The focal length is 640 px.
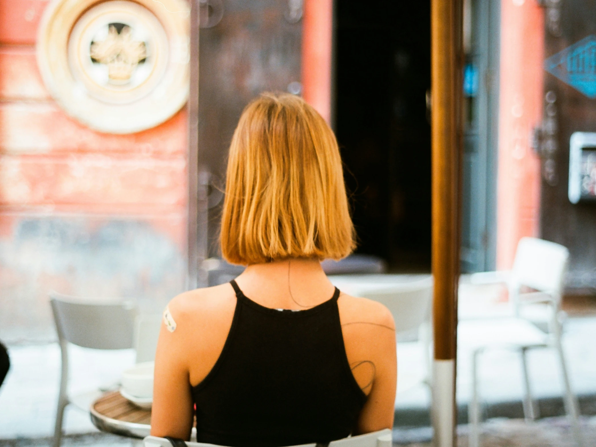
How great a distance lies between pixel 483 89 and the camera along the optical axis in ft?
15.3

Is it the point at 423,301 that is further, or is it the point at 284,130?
the point at 423,301

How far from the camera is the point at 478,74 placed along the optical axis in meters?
4.70

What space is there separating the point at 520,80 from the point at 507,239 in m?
1.14

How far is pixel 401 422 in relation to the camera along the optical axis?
323cm

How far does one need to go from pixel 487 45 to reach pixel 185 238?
260 cm

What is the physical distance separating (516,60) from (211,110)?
2.20m

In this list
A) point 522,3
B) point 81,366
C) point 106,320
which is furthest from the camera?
point 522,3

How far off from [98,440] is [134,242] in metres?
1.57

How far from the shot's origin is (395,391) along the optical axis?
4.44 ft

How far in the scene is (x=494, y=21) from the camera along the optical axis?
4640mm

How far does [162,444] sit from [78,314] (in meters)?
1.20

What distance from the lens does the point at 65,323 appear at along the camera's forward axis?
234cm

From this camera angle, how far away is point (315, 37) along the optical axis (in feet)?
14.3

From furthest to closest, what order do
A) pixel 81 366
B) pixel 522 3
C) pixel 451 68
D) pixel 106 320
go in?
pixel 522 3 > pixel 81 366 > pixel 106 320 > pixel 451 68

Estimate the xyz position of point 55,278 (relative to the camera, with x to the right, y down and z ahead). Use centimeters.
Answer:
(-160, 36, 424)

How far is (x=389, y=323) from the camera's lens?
128 cm

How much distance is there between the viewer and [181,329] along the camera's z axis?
1200mm

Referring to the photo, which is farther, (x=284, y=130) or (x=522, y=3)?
(x=522, y=3)

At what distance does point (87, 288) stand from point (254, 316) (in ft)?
11.0

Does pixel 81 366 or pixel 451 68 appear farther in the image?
pixel 81 366

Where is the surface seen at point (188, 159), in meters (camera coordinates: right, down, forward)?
(-0.73, -0.42, 4.25)

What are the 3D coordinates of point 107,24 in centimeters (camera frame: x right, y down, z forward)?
(-125, -131, 423)
